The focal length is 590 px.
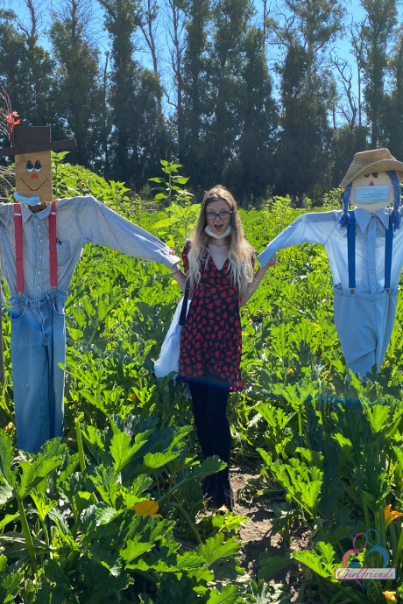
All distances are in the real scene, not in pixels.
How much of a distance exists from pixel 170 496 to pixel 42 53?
34.7 meters

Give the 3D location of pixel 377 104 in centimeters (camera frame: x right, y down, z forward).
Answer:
(1177, -1324, 3934)

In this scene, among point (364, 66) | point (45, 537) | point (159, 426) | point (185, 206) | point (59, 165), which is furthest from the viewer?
point (364, 66)

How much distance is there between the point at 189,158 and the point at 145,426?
32.8 m

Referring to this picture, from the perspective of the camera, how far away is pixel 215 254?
8.95ft

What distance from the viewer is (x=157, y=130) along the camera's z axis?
34.0 metres

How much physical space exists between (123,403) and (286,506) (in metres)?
0.81

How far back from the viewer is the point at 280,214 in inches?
549

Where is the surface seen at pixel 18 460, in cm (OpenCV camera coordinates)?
(-80, 70, 258)

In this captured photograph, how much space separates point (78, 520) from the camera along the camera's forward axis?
72.0 inches

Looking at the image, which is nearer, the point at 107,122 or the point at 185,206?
the point at 185,206

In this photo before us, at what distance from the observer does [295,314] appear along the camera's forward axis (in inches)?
173

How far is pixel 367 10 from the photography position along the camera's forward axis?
40281 millimetres

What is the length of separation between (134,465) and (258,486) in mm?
926

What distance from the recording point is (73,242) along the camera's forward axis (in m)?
2.69

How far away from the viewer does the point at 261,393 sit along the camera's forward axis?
3016mm

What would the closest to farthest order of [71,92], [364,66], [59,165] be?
[59,165], [71,92], [364,66]

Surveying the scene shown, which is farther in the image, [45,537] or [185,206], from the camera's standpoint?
[185,206]

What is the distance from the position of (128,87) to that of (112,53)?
2654 mm

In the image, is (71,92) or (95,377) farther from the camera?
(71,92)

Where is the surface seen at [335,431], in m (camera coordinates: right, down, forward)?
(0.57, 0.55, 2.51)

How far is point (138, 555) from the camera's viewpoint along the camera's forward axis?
5.44 feet

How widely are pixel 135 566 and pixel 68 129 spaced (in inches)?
1330
